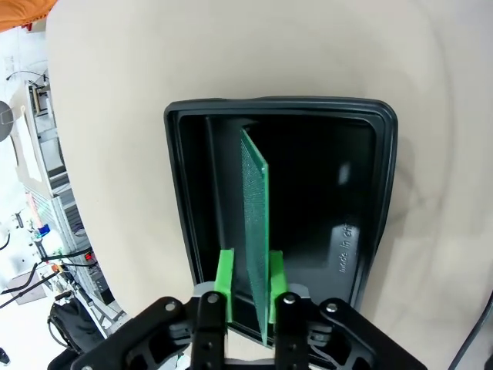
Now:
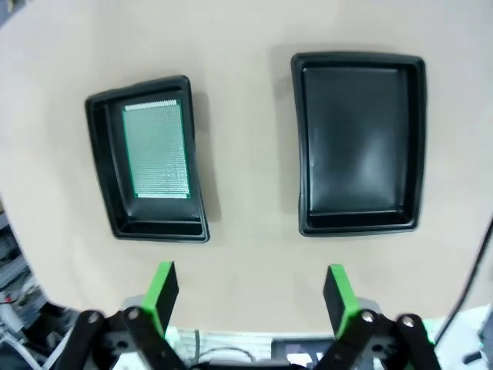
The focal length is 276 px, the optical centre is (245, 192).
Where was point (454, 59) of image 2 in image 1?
out of view
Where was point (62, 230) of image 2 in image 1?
[138, 258]
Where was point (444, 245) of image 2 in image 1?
out of view
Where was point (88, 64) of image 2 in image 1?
[178, 40]
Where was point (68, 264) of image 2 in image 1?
[144, 291]
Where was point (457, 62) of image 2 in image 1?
out of view
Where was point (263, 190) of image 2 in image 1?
[447, 321]
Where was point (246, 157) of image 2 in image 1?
[447, 274]
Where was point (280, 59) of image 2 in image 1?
out of view
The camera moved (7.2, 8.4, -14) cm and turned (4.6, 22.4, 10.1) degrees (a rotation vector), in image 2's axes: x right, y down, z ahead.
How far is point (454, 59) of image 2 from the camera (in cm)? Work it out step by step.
In image 1: out of view, so can't triangulate
Estimated depth ~ 22.1 cm
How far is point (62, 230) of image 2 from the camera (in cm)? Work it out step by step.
In image 1: (138, 258)
Lens distortion: too large to triangulate
Estimated depth ~ 40.3 cm
